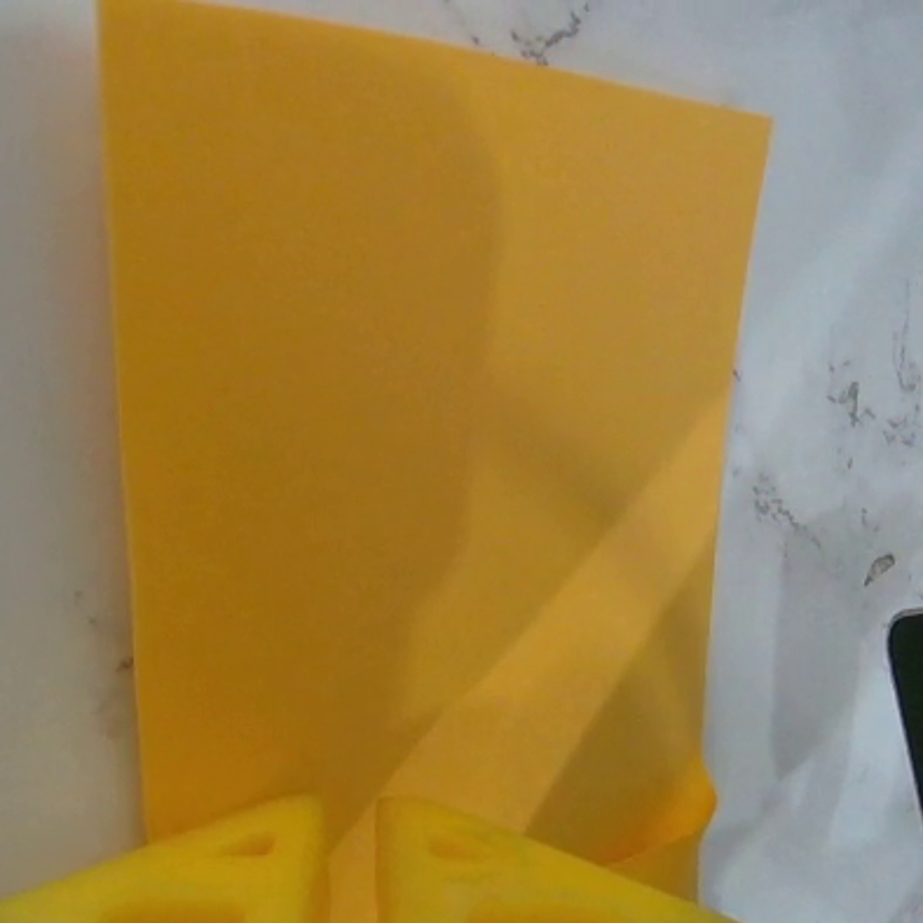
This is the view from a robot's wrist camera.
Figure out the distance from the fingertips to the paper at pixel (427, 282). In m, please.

0.057m.

